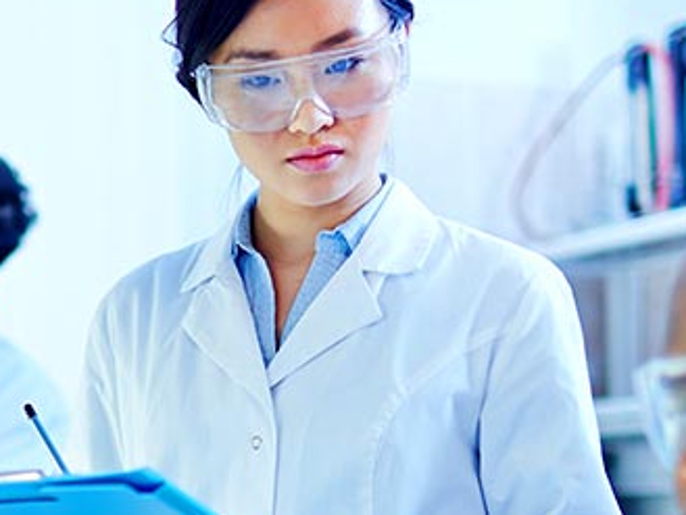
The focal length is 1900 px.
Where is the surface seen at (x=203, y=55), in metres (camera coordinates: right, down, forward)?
(-0.11, -0.16, 1.49)

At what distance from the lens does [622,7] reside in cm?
317

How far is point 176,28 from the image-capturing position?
155 cm

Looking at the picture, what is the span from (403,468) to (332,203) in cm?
23

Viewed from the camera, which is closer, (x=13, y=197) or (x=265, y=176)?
(x=265, y=176)

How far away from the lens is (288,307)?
5.17 feet

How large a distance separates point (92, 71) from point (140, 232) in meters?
0.21

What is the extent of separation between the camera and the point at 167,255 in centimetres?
170

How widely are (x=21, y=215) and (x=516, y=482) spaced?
0.99 meters

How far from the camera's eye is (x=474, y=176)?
319 cm

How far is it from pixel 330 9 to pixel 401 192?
0.18m

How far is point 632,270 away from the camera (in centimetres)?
314

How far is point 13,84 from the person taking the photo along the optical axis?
233 cm

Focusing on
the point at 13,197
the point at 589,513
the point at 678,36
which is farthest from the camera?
the point at 678,36

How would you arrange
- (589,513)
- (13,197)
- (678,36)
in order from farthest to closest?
(678,36), (13,197), (589,513)

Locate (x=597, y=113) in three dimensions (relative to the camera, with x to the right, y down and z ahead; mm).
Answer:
(434, -245, 3244)

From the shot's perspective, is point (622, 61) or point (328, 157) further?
point (622, 61)

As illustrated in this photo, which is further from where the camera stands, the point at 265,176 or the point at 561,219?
the point at 561,219

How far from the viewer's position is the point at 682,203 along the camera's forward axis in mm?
2895

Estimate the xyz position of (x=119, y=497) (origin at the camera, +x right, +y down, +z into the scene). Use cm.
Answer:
(-14, 15, 115)

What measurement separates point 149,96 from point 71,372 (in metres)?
0.40

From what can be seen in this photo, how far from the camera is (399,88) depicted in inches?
58.8

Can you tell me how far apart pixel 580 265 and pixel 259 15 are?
172 centimetres
